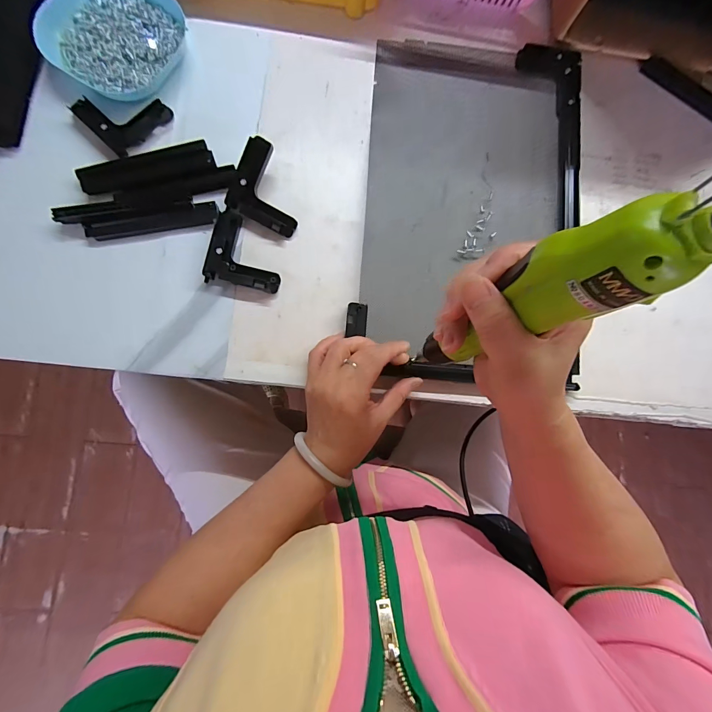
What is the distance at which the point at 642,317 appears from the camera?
1.343 feet

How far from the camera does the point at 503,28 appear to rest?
17.02 inches

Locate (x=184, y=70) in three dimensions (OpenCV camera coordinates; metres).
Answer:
(-0.185, -0.307, 0.376)

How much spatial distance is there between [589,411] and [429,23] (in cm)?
49.3

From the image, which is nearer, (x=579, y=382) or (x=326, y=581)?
(x=326, y=581)

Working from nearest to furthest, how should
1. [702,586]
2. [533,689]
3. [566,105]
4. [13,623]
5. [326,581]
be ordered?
[533,689] < [326,581] < [566,105] < [13,623] < [702,586]

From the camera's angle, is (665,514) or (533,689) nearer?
(533,689)

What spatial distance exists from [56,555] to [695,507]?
6.456 ft

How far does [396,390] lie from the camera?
13.48 inches

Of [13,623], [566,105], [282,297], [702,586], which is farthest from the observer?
[702,586]

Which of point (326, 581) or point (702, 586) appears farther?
point (702, 586)

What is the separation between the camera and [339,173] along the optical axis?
15.18 inches

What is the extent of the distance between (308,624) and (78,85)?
0.528 meters

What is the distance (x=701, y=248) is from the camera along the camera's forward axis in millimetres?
119

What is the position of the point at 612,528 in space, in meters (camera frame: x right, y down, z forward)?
(0.194, 0.131, 0.264)

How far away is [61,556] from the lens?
973 mm

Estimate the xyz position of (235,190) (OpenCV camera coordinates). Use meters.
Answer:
(-0.124, -0.170, 0.357)

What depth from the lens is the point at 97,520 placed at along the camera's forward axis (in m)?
1.012

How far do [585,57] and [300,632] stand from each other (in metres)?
0.650

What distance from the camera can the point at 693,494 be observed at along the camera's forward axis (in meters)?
1.158

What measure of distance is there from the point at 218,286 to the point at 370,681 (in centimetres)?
33.5

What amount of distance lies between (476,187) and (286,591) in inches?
16.97

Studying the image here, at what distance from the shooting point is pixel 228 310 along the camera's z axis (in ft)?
1.176
